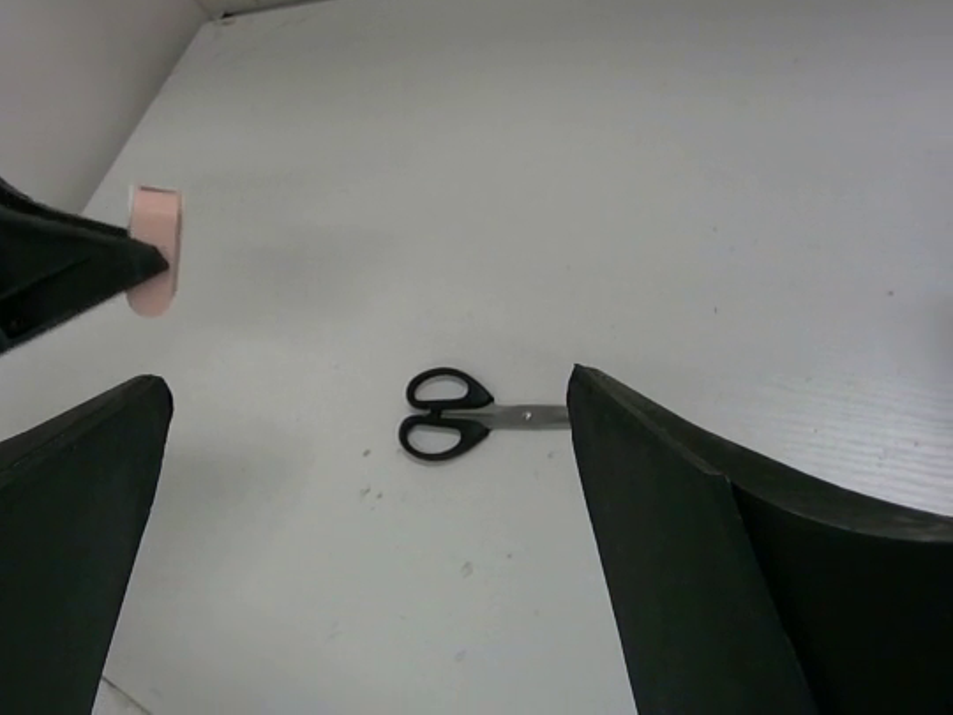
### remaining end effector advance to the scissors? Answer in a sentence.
The forward offset of the scissors from the gripper's fingertips along the gripper's pointing direction is 15.0 centimeters.

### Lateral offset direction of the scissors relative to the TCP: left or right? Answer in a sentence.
Relative to my fingers, the scissors are on my right.

